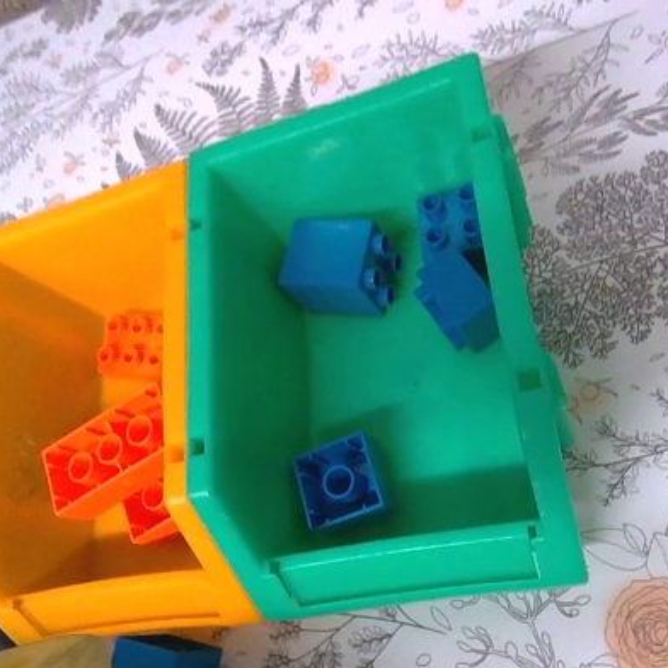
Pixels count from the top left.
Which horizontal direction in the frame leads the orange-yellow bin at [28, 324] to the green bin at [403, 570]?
Right

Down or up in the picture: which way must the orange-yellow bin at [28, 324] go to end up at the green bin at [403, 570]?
Down

